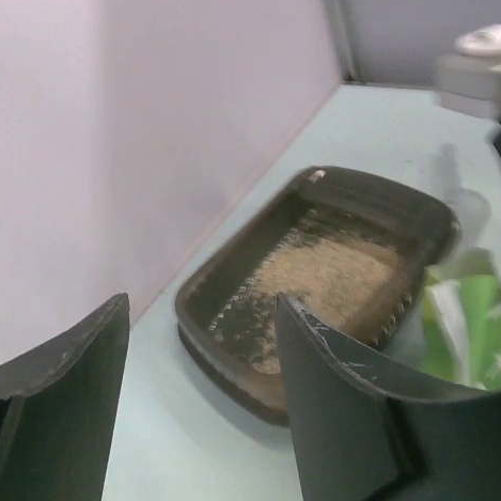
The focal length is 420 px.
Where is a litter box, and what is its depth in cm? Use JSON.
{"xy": [338, 223], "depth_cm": 63.4}
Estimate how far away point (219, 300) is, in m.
0.64
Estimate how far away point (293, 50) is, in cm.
77.0
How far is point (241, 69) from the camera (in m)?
0.71
